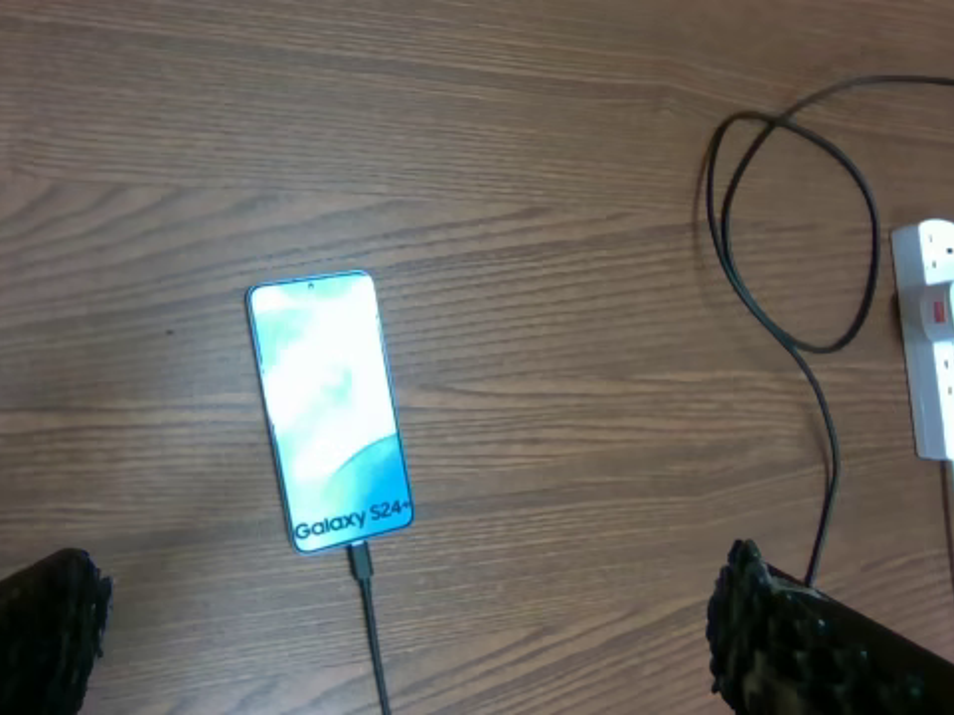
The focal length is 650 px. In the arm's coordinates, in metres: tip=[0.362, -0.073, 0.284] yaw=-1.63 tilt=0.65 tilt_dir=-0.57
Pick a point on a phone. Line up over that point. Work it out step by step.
Phone: pixel (317, 314)
Where the gripper would land: (235, 464)
Error right in the image: about 0.042 m
Error up in the image: about 0.088 m
Image right, in the arm's axes = (cos(yaw), sin(yaw)) = (cos(-1.63), sin(-1.63)) = (-0.059, -0.998)
Image up, in the arm's axes = (-sin(yaw), cos(yaw)) = (0.998, -0.059)
Move = error right * image right + error up * image up = 0.042 * (-0.059, -0.998) + 0.088 * (0.998, -0.059) = (0.085, -0.047) m
Goal = tip + move = (0.362, -0.073) + (0.085, -0.047) = (0.447, -0.120) m
Distance to move = sqrt(0.085^2 + (-0.047)^2) = 0.097 m
Lined up before moving (within 0.02 m)? 0.097 >= 0.02, so no
